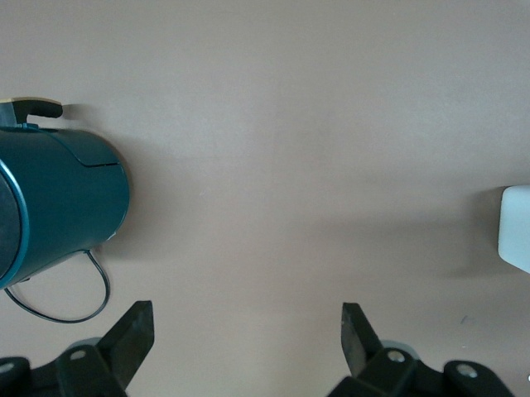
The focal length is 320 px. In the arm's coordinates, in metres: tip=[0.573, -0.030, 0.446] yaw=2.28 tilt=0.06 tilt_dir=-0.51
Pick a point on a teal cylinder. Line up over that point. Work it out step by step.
Teal cylinder: at (62, 208)
Spot straight below the gripper: (274, 210)
Offset right in the image ≈ -0.269 m
Offset up in the image ≈ 0.033 m
Image right, in the arm's axes = (cos(yaw), sin(yaw)) = (cos(2.28), sin(2.28)) = (-0.651, 0.759)
Image up, in the arm's axes = (-sin(yaw), cos(yaw)) = (-0.759, -0.651)
Move = offset right · image right + offset up · image up = -0.269 · (-0.651, 0.759) + 0.033 · (-0.759, -0.651) = (0.150, -0.226) m
Target = tip + move = (0.573, -0.030) + (0.150, -0.226) = (0.723, -0.256) m
Distance to move = √(0.150² + (-0.226)²) = 0.271 m
Lined up before the move (within 0.02 m)? 0.271 ≥ 0.02, so no
